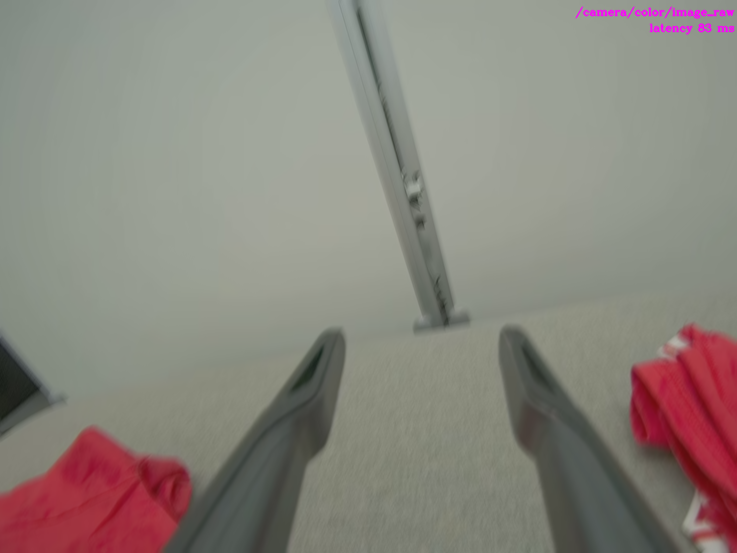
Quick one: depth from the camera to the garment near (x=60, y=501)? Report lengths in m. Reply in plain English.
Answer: About 0.254 metres from the camera.
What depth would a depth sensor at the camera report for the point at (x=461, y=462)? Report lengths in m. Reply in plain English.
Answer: Maybe 0.239 metres.
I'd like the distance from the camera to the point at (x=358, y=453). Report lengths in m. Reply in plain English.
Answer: About 0.279 metres.
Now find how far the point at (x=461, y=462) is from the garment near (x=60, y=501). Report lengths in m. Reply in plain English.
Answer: Estimated: 0.262 metres.
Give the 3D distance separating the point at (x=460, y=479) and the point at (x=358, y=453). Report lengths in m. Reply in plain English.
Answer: Around 0.083 metres.
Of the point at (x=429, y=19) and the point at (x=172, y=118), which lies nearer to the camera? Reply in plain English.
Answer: Going with the point at (x=429, y=19).
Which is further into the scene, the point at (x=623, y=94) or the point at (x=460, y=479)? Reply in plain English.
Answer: I'd go with the point at (x=623, y=94).
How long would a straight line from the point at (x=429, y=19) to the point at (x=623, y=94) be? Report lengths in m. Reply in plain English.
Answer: roughly 0.295 metres
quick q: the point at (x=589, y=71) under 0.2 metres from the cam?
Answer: nope
